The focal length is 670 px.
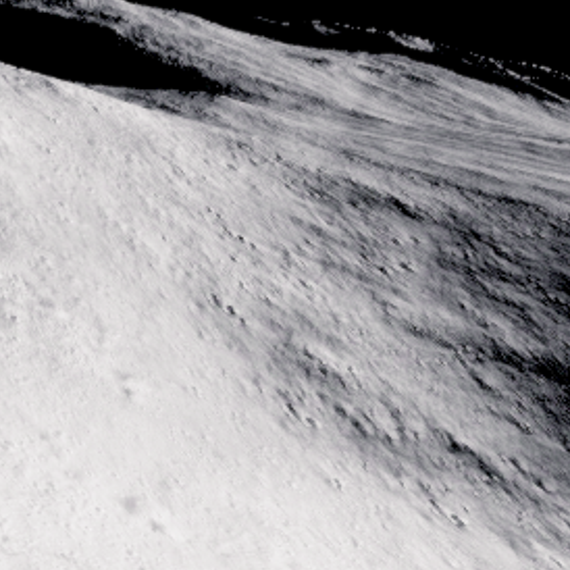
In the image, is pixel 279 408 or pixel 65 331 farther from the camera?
pixel 279 408

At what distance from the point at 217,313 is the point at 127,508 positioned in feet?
63.0

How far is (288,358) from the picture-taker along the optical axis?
3549 cm

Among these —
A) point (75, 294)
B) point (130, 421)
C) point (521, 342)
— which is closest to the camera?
point (130, 421)

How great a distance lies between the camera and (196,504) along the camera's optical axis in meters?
20.2

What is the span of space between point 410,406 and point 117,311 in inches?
641

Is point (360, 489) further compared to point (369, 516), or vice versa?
point (360, 489)

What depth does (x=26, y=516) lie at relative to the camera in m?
15.1

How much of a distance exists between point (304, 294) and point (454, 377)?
11.0 meters

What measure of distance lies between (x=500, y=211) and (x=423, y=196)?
965 cm

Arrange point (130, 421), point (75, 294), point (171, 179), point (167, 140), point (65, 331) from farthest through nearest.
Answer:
point (167, 140), point (171, 179), point (75, 294), point (65, 331), point (130, 421)

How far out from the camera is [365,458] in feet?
99.8

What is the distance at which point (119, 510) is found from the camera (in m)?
17.5

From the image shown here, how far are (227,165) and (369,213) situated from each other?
14.5 metres

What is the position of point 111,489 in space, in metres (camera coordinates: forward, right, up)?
(18.47, -4.55, -5.53)

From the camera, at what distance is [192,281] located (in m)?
38.3

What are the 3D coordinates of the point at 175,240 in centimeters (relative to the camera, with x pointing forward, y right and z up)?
(4207, -647, 271)

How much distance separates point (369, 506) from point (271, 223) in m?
30.8

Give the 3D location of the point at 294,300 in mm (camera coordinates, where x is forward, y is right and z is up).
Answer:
(42068, 809, -1023)

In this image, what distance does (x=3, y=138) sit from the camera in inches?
1608

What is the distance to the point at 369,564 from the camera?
71.0 ft

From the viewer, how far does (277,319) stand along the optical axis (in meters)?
38.9

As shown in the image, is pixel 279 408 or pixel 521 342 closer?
pixel 279 408
